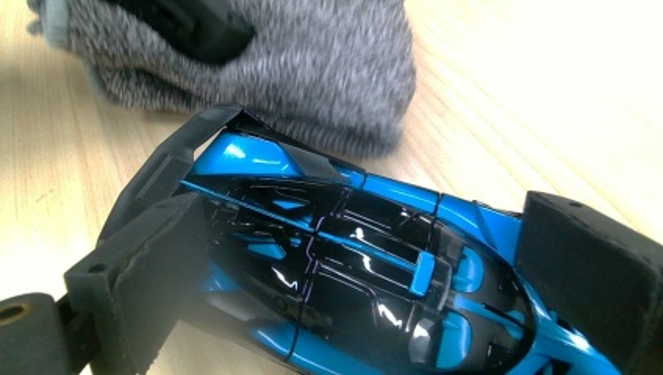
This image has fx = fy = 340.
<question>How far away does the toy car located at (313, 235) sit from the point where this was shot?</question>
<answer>About 3.6 inches.</answer>
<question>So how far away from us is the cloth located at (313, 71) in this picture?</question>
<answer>About 4.9 inches.</answer>
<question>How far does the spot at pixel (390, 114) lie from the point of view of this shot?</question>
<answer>About 5.1 inches.</answer>
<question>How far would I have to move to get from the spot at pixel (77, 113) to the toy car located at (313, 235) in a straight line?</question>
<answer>About 5.8 inches.</answer>
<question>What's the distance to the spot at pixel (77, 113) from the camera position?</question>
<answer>About 6.5 inches.</answer>
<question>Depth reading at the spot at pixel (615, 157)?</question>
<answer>About 5.4 inches.</answer>
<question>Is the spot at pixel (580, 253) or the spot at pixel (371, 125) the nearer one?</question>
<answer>The spot at pixel (580, 253).</answer>
